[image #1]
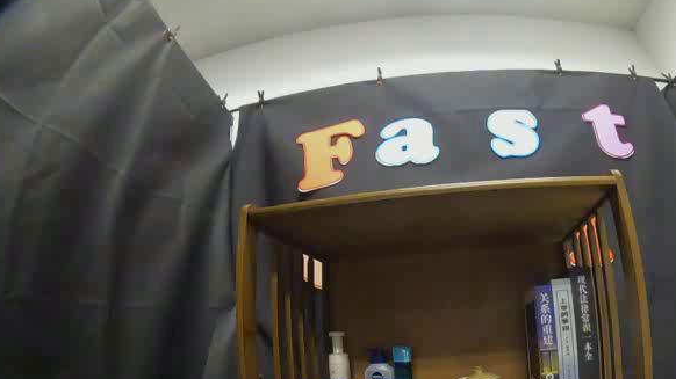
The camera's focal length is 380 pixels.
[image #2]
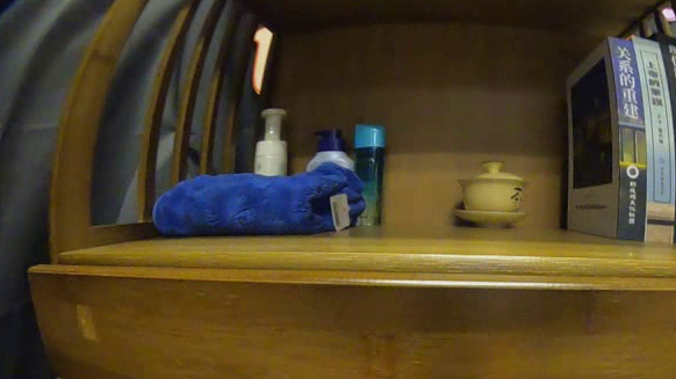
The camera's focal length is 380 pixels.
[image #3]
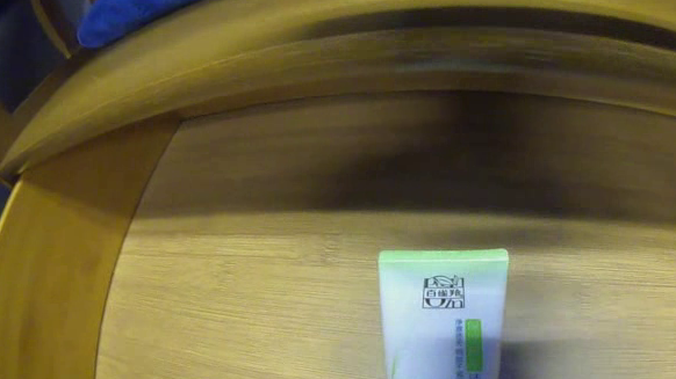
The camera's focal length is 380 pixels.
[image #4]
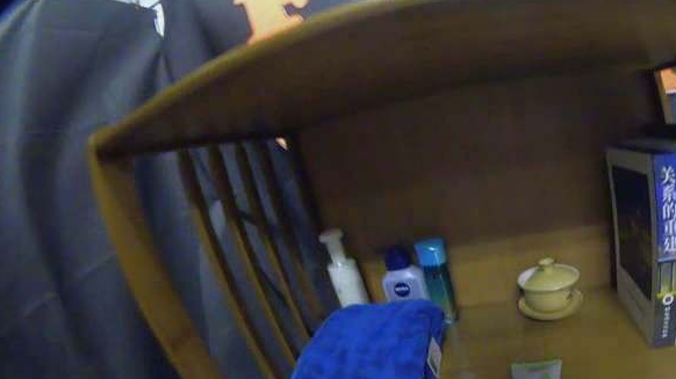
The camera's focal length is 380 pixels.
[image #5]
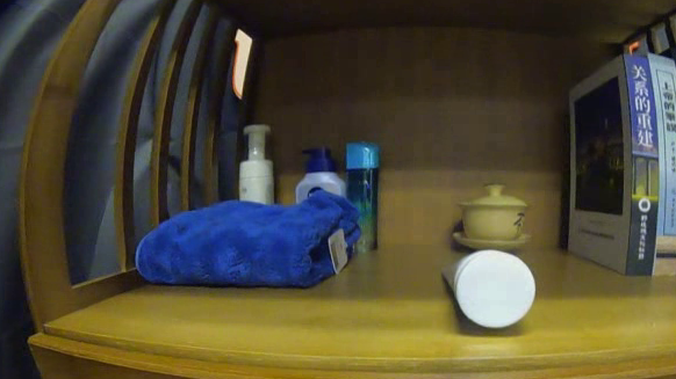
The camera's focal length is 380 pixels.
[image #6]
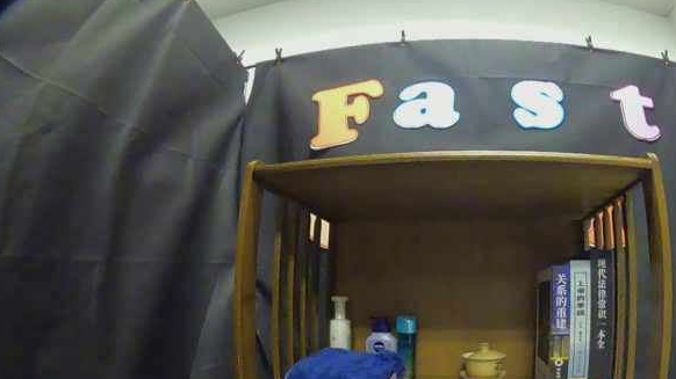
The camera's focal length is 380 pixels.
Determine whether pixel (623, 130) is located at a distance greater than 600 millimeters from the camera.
yes
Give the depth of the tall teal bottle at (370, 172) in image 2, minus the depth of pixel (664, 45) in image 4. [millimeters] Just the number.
264
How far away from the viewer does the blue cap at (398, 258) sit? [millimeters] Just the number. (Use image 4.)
593
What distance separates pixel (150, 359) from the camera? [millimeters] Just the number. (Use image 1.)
1003
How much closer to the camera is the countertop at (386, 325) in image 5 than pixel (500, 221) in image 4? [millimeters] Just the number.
380
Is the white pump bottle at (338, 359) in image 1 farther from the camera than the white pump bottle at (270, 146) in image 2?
yes
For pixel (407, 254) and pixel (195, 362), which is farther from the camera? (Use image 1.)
pixel (195, 362)
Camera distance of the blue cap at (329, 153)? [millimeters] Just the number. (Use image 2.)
542
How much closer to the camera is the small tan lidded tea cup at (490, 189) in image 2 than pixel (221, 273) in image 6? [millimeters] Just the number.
962
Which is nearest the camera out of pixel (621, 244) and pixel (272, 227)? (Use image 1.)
pixel (621, 244)
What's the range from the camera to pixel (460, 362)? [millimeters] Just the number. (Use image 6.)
721
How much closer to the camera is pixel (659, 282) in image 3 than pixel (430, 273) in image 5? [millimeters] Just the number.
196
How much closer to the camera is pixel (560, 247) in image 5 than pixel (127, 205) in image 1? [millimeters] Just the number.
702
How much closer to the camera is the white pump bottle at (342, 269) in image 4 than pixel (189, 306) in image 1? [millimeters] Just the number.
659
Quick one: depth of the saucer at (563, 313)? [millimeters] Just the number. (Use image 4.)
456
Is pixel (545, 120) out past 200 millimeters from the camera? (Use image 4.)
yes
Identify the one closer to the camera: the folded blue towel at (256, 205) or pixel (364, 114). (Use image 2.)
folded blue towel at (256, 205)
